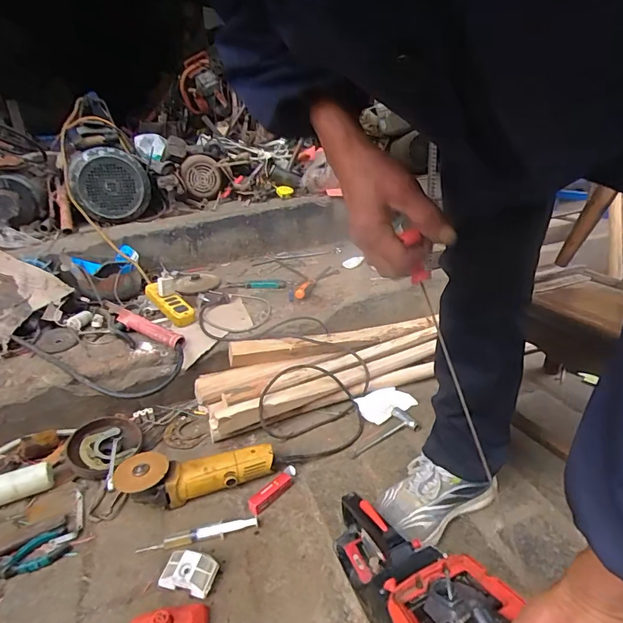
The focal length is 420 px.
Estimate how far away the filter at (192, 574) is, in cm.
63.6
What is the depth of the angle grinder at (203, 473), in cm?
78.6
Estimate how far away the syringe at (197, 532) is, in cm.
70.2
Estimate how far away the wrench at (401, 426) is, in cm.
88.7
